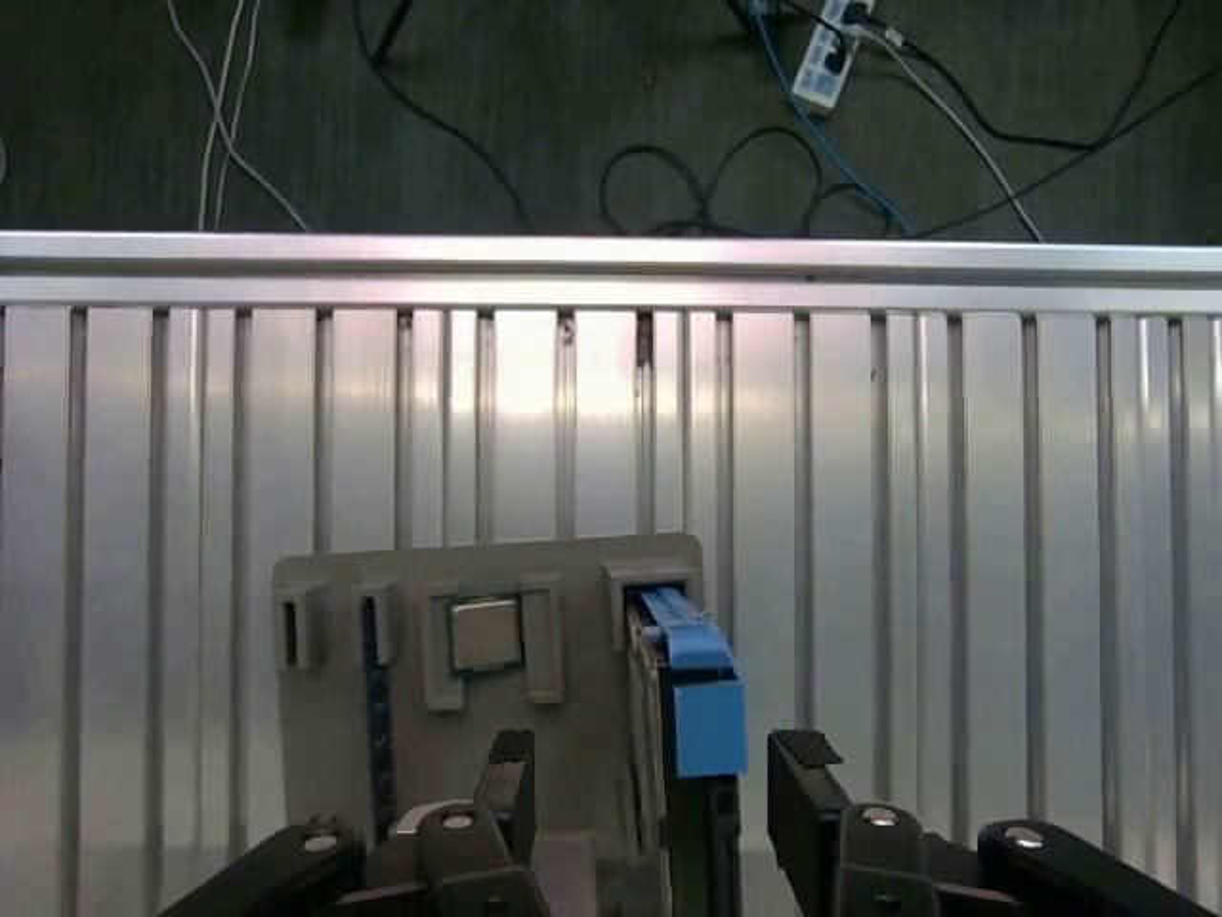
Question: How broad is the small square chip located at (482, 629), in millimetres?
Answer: A gripper closing on the small square chip located at (482, 629) needs an opening of about 32 millimetres.

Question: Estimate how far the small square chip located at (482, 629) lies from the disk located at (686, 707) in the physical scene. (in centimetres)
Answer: The distance from the disk located at (686, 707) to the small square chip located at (482, 629) is 16.1 centimetres.

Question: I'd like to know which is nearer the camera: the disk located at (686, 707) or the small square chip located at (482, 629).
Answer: Depth-wise, of the disk located at (686, 707) and the small square chip located at (482, 629), the nearer is the disk.

